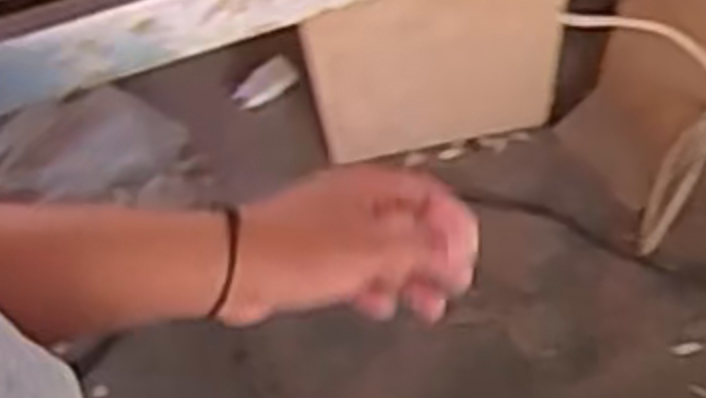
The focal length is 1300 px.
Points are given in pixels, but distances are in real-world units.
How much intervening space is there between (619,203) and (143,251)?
40.80 inches

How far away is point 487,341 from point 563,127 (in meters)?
0.281

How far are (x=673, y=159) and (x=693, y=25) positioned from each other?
0.211m

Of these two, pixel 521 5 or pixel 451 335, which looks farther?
pixel 451 335

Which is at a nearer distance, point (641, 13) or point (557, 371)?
point (641, 13)

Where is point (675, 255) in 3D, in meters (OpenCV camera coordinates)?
(0.369, 0.064, 1.480)

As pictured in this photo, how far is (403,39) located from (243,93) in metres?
0.341

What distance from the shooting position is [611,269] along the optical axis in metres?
1.454

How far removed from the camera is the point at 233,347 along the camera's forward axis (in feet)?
5.365

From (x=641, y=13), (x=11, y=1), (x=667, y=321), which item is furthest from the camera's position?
(x=667, y=321)

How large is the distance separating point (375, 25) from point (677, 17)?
299 millimetres

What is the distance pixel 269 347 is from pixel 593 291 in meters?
0.419

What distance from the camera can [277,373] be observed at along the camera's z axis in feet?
5.274

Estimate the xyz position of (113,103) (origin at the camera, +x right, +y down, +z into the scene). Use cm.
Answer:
(-30.0, -12.0, 165.5)

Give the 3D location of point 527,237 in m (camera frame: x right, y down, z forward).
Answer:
(0.199, 0.043, 1.484)

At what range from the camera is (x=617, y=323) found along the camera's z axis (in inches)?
57.26

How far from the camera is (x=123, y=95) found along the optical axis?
164.1 cm

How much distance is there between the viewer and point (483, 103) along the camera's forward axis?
56.94 inches

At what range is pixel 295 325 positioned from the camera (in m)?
1.610

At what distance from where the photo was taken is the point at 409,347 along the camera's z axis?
5.137 feet

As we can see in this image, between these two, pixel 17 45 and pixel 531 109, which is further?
pixel 531 109

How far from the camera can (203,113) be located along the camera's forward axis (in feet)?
5.365

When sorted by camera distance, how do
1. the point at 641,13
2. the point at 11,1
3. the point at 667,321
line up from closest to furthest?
the point at 11,1, the point at 641,13, the point at 667,321
